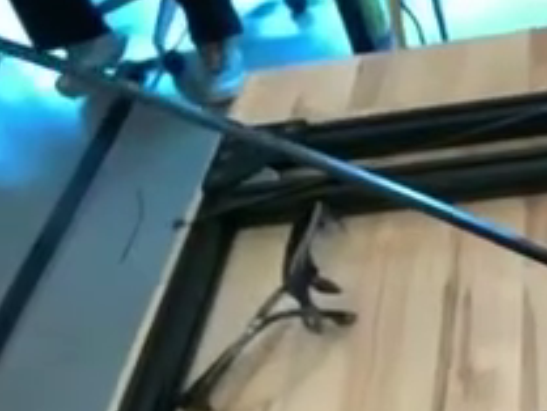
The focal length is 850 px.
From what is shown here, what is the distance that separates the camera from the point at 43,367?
179.5cm

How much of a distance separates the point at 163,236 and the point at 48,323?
293 millimetres

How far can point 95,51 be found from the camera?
237.8 cm

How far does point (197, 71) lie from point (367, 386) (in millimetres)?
1968

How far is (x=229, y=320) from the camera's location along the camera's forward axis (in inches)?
19.50

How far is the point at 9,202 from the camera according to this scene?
2318 millimetres

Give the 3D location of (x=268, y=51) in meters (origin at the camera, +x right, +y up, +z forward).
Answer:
(0.000, 0.386, 2.275)

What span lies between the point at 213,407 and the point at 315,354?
0.059m

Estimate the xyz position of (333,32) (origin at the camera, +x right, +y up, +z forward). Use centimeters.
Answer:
(16.1, 43.3, 223.0)

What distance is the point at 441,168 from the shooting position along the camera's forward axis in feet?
1.677

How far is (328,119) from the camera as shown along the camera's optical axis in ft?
1.996

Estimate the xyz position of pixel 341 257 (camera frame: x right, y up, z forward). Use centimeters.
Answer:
(4.0, -3.0, 50.4)

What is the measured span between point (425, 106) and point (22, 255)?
1.686 metres

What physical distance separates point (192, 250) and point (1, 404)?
135.3cm

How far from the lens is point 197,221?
21.63 inches

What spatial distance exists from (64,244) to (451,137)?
1.669 m

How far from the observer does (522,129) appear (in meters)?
0.513

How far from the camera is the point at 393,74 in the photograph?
62.6 cm
